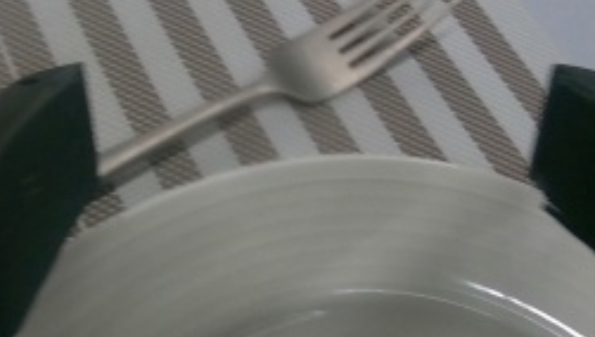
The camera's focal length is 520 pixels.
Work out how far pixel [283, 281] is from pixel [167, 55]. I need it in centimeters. ~8 centimeters
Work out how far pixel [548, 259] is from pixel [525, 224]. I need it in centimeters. ~1 centimeter
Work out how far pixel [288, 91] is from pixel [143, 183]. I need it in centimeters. ~5 centimeters
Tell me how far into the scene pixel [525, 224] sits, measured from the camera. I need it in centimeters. Around 12 centimeters.
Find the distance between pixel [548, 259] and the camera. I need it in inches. It's roughly 5 inches from the lens.
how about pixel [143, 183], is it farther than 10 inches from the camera No
